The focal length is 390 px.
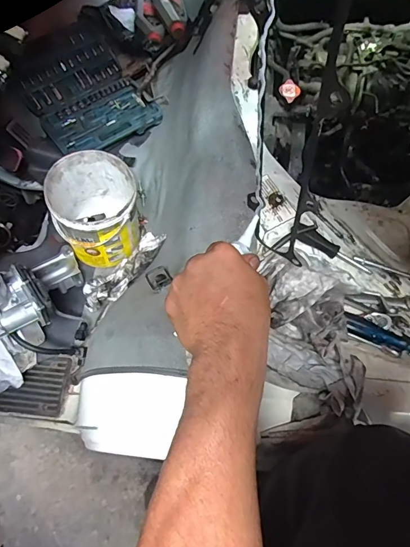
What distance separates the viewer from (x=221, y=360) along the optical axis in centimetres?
29.2

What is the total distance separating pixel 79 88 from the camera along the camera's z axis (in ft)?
3.494

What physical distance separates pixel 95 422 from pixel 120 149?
66.8 centimetres

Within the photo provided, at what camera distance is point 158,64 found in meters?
1.243

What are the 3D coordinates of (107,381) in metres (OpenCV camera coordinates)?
(-0.161, 0.177, 0.647)

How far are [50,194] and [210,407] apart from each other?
645mm

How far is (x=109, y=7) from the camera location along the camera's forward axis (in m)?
1.358

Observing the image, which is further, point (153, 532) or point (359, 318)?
point (359, 318)

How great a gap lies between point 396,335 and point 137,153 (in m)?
0.742

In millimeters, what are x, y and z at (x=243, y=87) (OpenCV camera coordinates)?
(75, -360, 764)

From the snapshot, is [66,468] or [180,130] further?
[66,468]

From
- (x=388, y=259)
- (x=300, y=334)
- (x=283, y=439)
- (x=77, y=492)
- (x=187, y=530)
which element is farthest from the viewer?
(x=77, y=492)

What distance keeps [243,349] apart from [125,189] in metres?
0.679

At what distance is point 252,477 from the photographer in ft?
0.873

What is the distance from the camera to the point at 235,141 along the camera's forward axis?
74.8cm

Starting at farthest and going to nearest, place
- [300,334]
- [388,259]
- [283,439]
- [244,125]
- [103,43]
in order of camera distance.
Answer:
[103,43] > [244,125] > [388,259] > [300,334] > [283,439]

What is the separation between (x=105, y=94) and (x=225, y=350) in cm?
98.4

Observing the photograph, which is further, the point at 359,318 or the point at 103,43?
the point at 103,43

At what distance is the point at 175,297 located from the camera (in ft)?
1.107

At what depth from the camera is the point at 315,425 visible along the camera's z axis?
50.2 centimetres

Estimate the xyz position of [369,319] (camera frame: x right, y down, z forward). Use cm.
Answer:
(25.1, 7.0, 60.1)

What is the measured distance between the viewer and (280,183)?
729 millimetres

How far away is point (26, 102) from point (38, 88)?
0.174 feet
